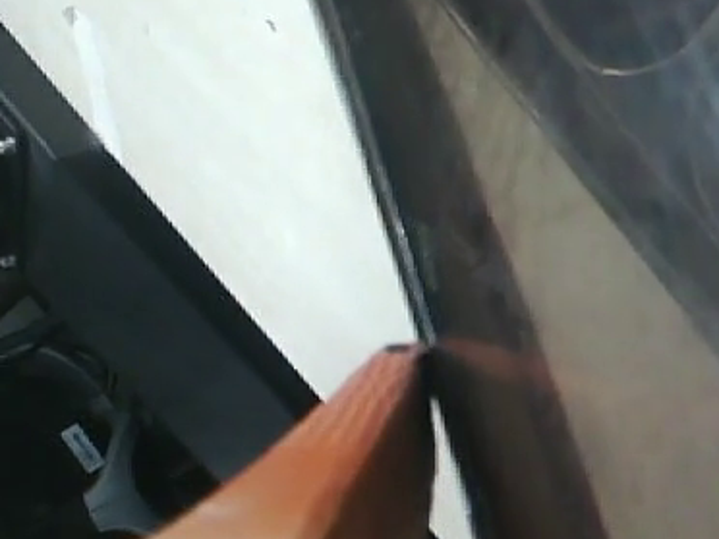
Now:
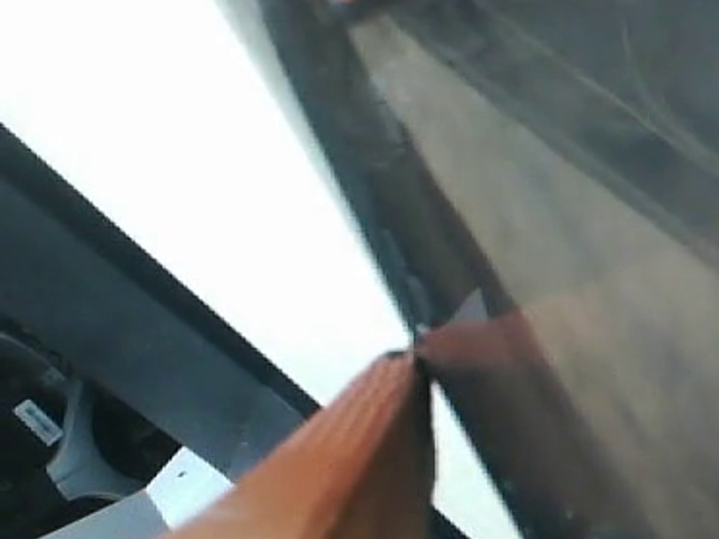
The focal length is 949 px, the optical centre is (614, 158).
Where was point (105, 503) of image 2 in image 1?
[133, 538]
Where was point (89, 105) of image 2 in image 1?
[220, 164]
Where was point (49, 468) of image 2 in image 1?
[86, 496]
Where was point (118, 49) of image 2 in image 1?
[259, 117]
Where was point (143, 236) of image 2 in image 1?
[248, 294]
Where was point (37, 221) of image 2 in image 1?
[146, 264]
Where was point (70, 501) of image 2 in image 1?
[101, 532]
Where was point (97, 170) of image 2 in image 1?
[215, 226]
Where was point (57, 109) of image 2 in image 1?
[187, 163]
